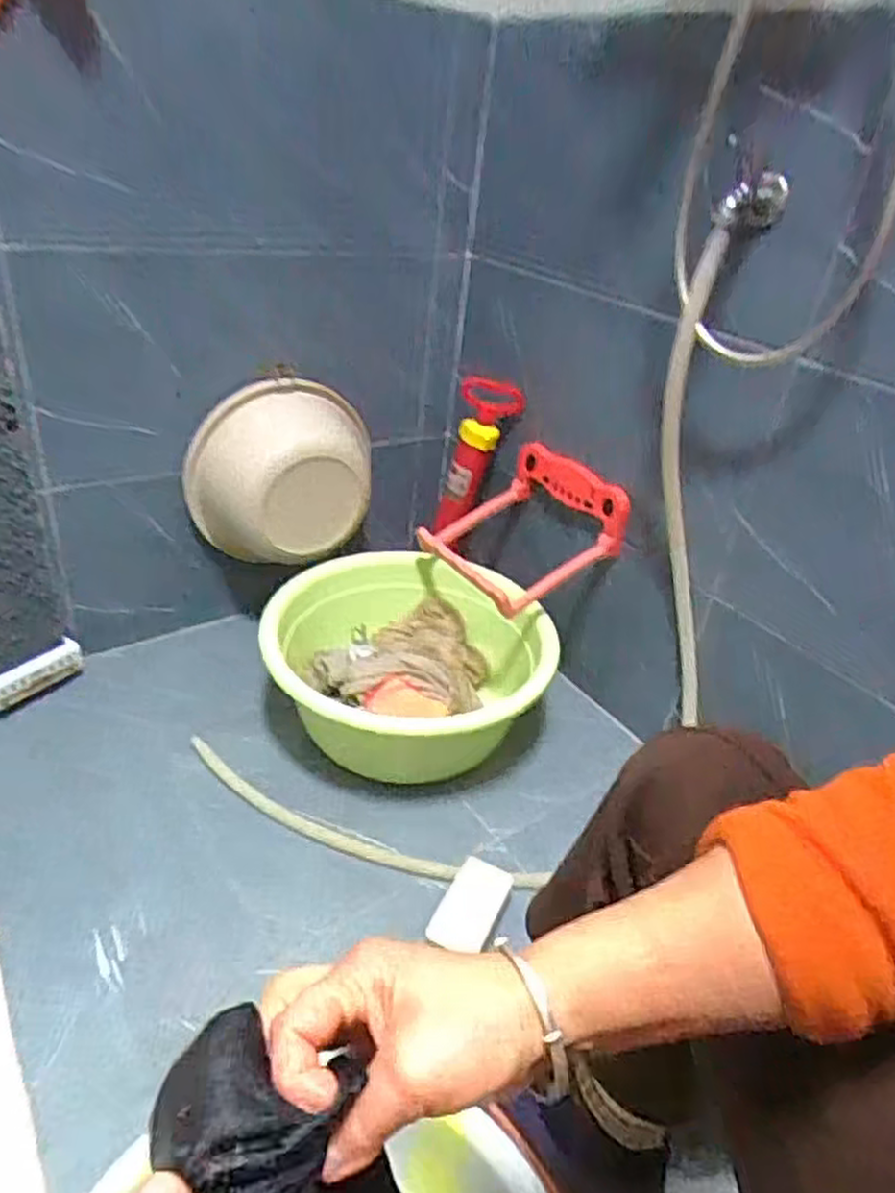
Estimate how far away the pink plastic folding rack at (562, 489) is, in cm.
105.0
